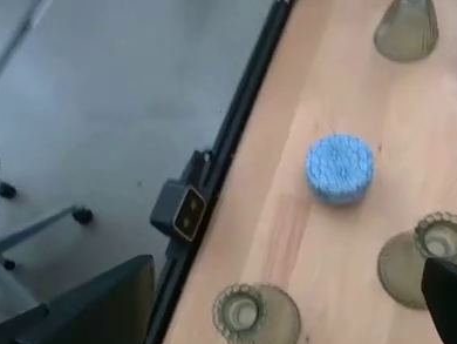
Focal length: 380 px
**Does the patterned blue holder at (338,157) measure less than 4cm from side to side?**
no

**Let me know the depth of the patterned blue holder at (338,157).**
34.5cm

